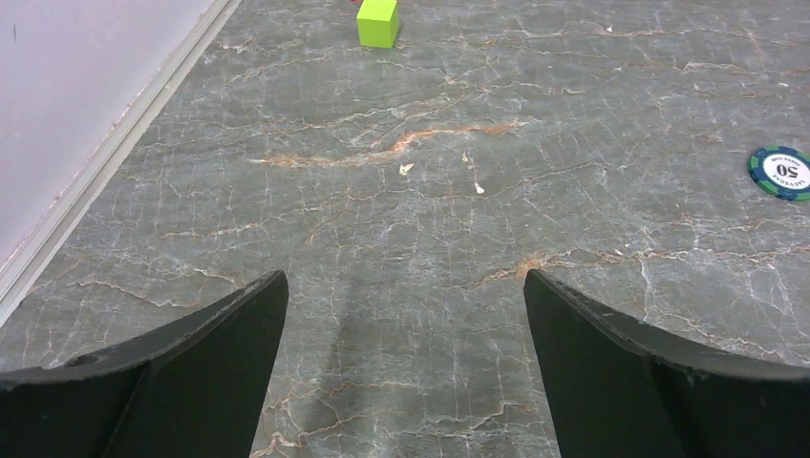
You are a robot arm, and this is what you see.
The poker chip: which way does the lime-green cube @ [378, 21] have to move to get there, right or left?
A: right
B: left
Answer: A
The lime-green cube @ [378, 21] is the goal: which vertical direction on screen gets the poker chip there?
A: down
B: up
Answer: B
